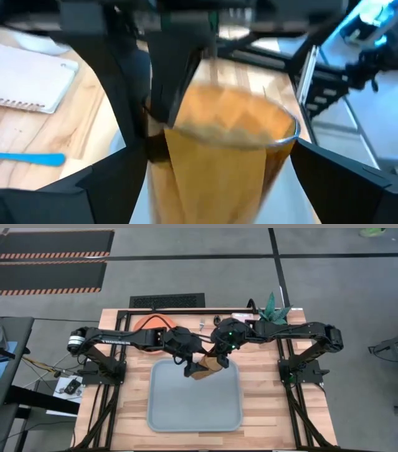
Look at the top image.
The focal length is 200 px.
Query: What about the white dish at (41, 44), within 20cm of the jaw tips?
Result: no
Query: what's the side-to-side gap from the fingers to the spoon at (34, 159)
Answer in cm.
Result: left 25.6cm
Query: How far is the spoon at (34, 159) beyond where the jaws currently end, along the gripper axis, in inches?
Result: 6.1in
